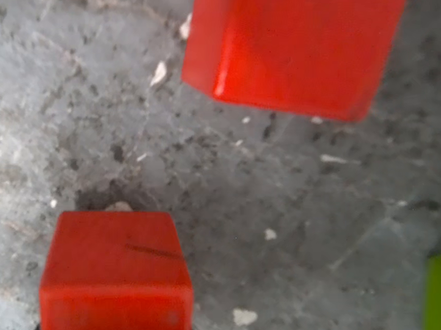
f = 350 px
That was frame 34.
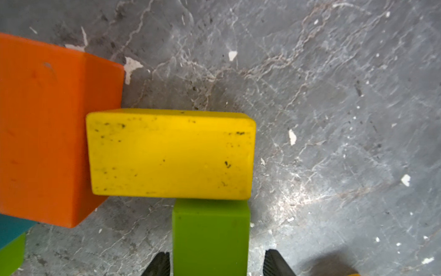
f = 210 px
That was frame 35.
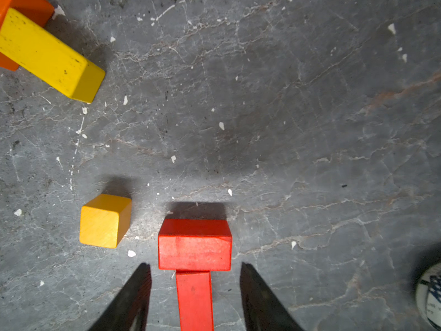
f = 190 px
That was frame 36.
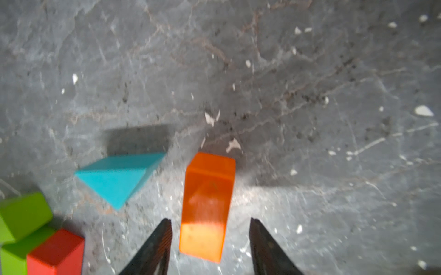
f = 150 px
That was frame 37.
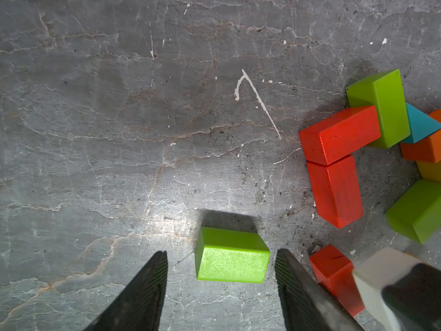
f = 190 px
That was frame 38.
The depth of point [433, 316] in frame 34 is 0.13 m.
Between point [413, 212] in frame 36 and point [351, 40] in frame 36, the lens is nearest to point [351, 40] in frame 36.
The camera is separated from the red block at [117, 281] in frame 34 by 0.07 m.
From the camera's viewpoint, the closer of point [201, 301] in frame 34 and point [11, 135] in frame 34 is point [11, 135] in frame 34.
